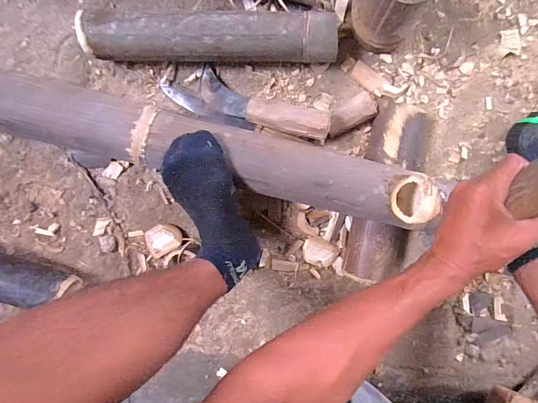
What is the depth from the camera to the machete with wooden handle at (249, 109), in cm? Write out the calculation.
Edge pixels: (165, 74), (326, 137)
Actual size across the view: about 26.6 cm
Apparent size = sqrt((326 - 165)^2 + (137 - 74)^2) = 173 px
Focal length: about 340 px
Distance from the camera = focal length * actual size / apparent size = 340 * 26.6 / 173 = 52.3 cm
